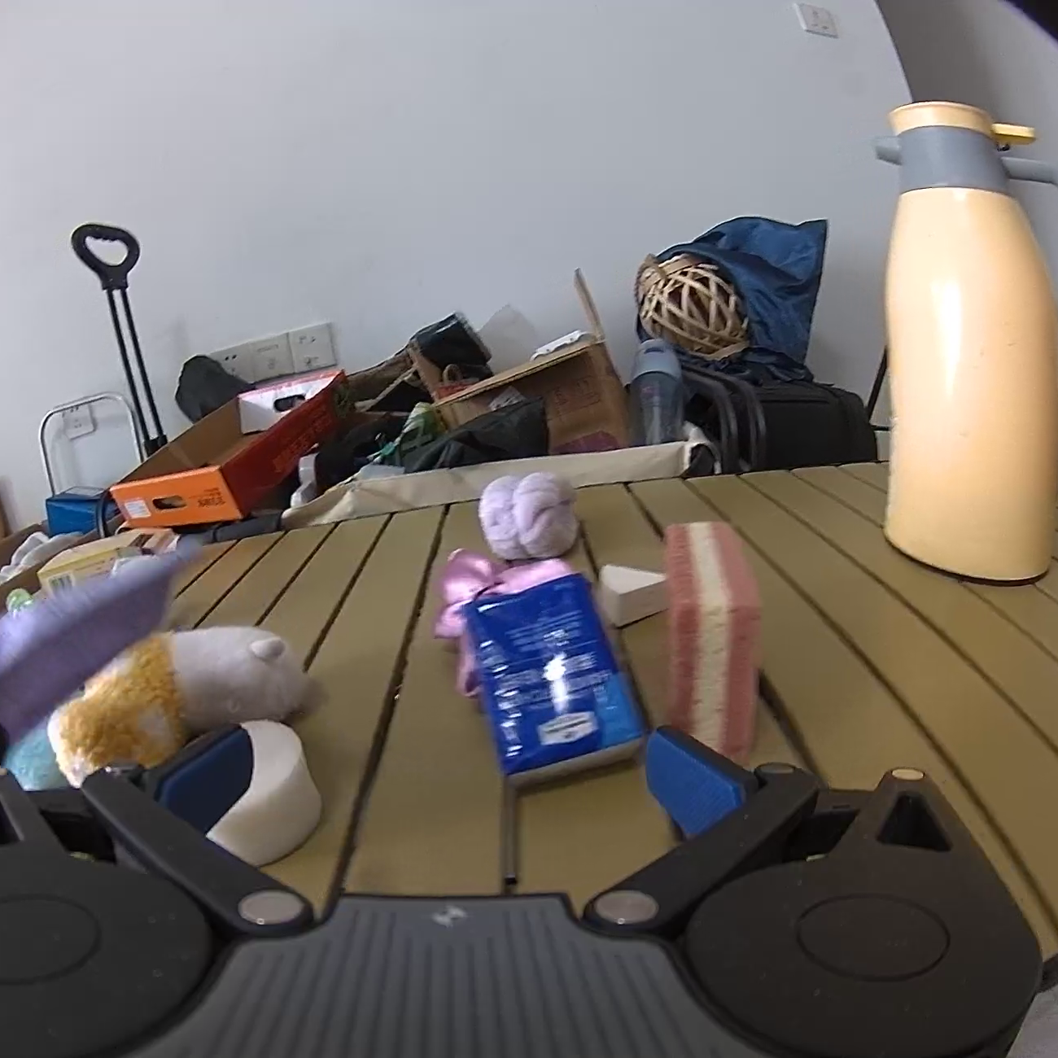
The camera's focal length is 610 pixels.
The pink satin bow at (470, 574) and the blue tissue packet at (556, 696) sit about 11 centimetres from each other.
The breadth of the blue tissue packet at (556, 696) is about 5 centimetres.
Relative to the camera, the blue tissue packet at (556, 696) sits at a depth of 22 centimetres.
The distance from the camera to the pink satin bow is 32 centimetres.
